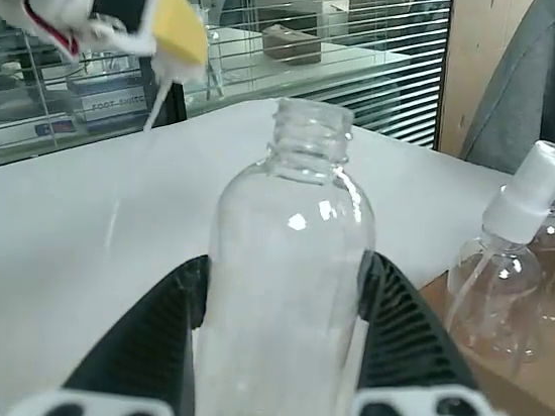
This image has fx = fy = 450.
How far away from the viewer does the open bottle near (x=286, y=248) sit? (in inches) Roughly 4.6 inches
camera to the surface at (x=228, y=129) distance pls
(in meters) Roughly 0.655 meters
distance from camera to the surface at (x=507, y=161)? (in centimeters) Roughly 57.5 centimeters
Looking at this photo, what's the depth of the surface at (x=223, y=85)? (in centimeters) Roughly 84.6 centimeters
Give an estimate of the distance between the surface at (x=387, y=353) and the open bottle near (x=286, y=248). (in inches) Roughly 1.4 inches
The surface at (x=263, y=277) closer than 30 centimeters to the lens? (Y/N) Y
